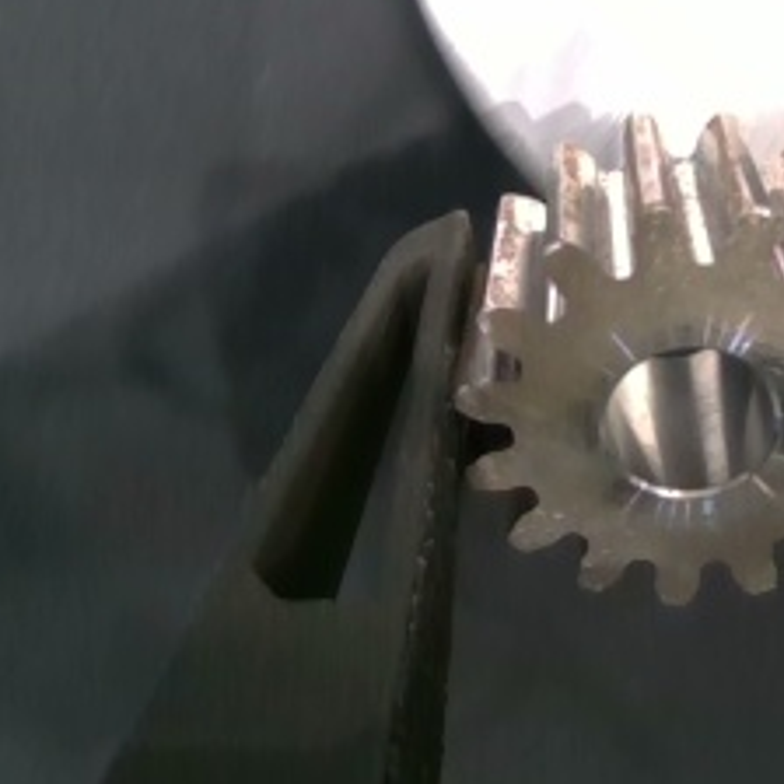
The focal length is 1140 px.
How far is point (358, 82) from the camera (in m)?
0.147
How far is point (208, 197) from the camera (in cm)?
15.5
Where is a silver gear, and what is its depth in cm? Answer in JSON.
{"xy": [698, 323], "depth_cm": 9.6}
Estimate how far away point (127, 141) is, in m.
0.151
